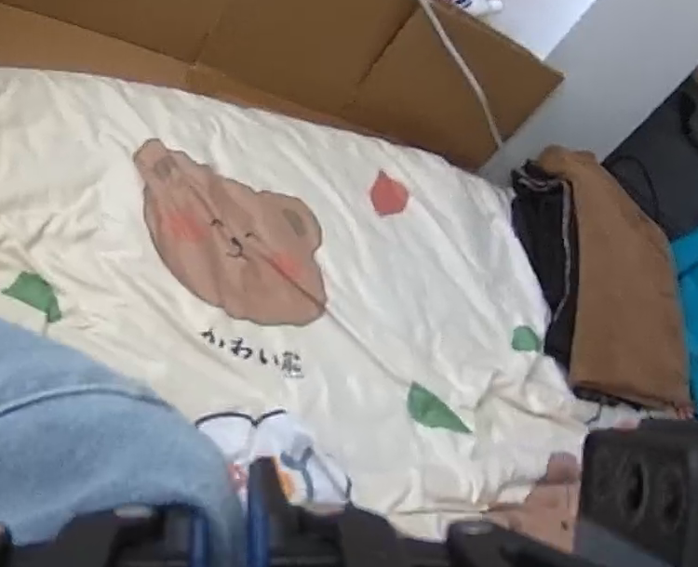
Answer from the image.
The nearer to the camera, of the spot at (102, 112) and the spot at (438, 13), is the spot at (102, 112).
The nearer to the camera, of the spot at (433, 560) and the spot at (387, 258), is the spot at (433, 560).
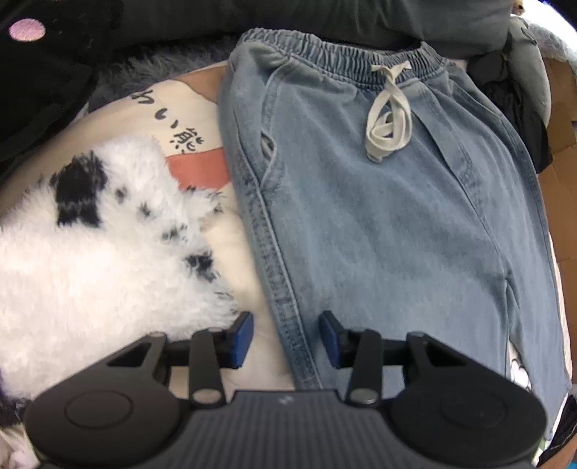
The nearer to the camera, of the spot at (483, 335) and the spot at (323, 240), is the spot at (323, 240).
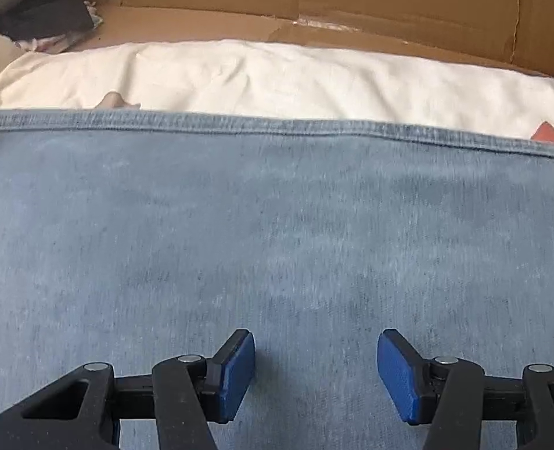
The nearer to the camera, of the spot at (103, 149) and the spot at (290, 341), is the spot at (290, 341).
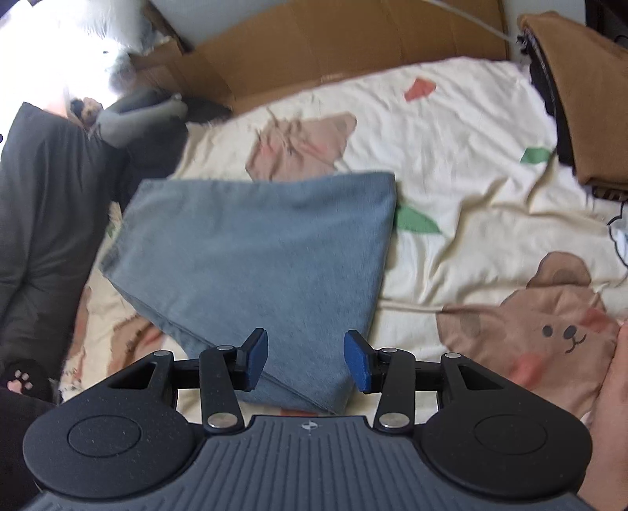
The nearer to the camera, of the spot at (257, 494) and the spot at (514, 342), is the spot at (257, 494).
